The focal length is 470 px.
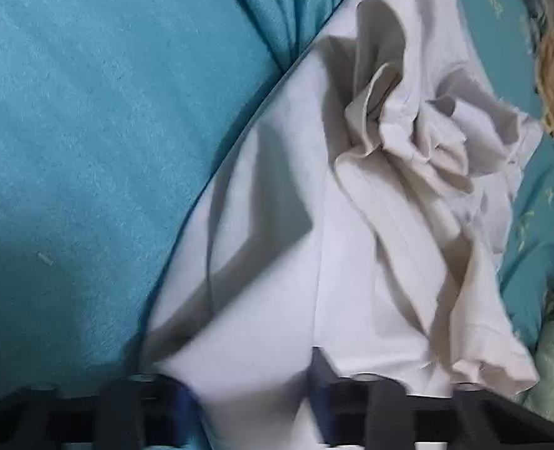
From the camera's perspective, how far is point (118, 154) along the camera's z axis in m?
0.156

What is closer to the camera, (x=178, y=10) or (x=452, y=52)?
(x=178, y=10)

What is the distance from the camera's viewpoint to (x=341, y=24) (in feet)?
0.719

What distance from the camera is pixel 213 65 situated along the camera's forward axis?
0.192 metres

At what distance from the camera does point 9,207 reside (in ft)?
0.417

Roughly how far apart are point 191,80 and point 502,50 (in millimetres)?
543

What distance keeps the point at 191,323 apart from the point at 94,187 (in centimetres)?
5.8

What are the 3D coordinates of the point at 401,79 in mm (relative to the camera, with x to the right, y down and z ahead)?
(51, -59, 179)

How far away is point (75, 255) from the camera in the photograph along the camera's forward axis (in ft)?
0.466

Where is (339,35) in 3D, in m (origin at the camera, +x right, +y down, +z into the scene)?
(0.031, -0.093, 0.214)

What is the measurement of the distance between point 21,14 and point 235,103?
3.88 inches

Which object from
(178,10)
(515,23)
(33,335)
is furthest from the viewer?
(515,23)

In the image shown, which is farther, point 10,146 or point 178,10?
point 178,10

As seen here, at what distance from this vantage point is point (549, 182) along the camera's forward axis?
733 mm

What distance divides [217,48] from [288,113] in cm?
4.9

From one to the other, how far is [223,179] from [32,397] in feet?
0.370

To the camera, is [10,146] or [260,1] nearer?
[10,146]

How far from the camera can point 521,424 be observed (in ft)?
0.245

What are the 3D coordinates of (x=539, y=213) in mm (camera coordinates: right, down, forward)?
(422, -23, 665)

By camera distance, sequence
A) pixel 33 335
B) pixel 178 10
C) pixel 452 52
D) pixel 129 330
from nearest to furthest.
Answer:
pixel 33 335, pixel 129 330, pixel 178 10, pixel 452 52

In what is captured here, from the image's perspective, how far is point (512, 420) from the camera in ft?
0.255

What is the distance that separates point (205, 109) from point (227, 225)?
2.06 inches

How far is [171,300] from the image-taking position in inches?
6.22
